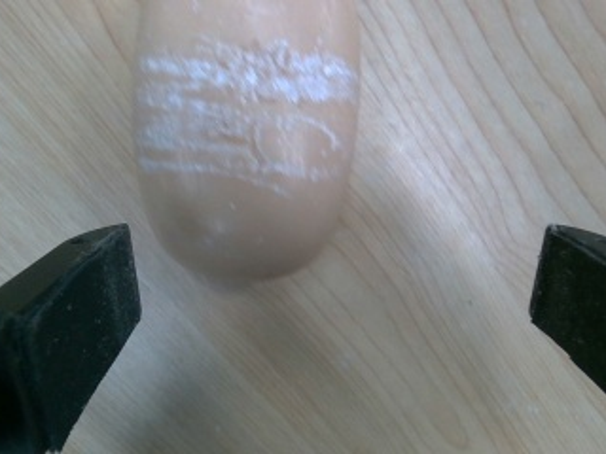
**Question:** Does the surface at (86, 84) or the bar seen at (245, 133) sit farther from the camera?
**Answer:** the surface at (86, 84)

**Question:** Please report the distance between the lens and the surface at (258, 95).
**Answer:** 9.6 cm

**Question:** Could you estimate how far the surface at (277, 142) is from the camera?
**Answer:** 9.9 cm

